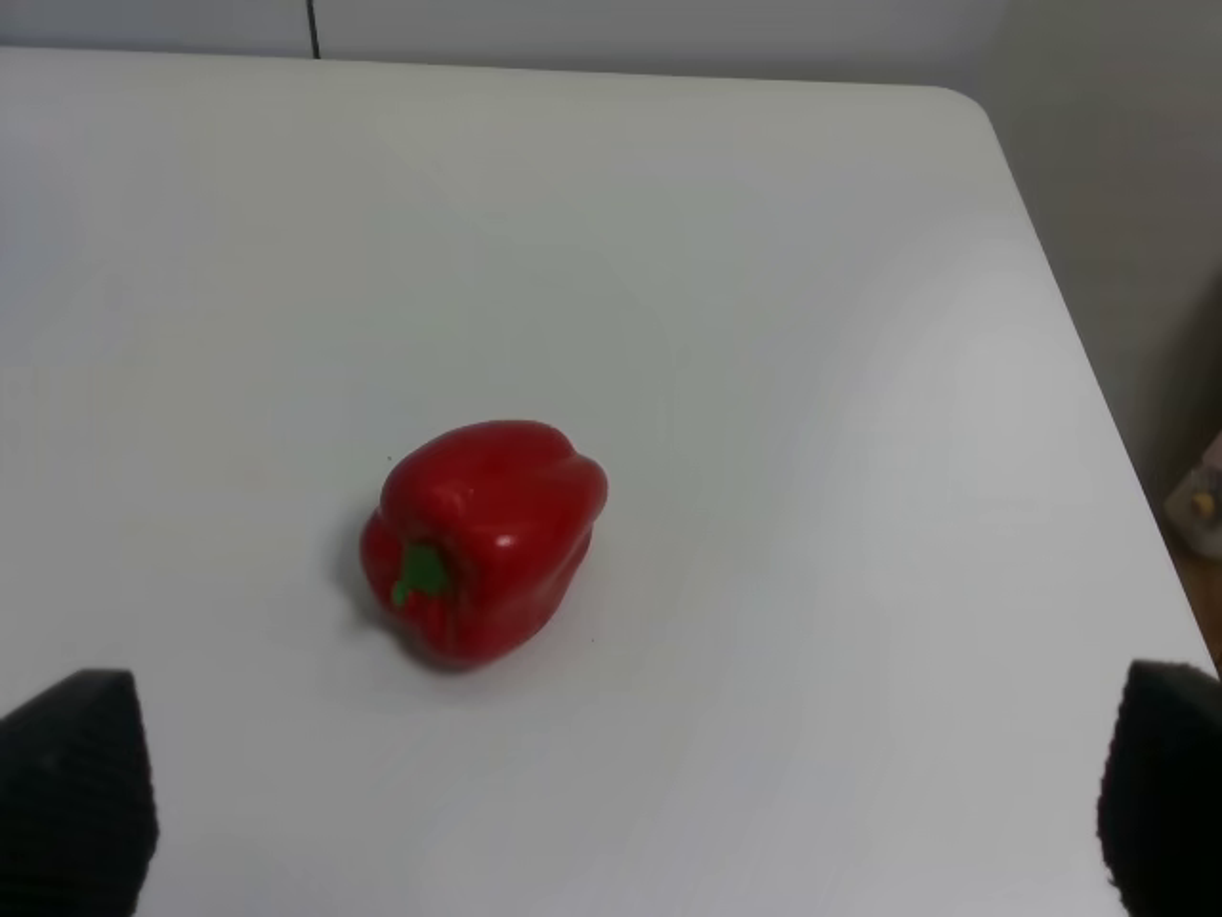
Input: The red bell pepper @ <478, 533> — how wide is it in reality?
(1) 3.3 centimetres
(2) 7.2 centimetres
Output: 2
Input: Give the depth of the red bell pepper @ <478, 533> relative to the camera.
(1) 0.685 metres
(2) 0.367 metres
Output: 2
